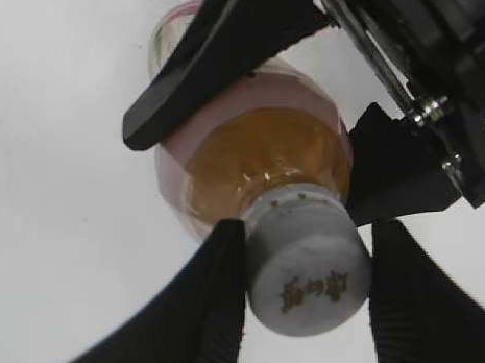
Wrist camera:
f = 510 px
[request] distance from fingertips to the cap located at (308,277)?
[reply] 0.4 inches.
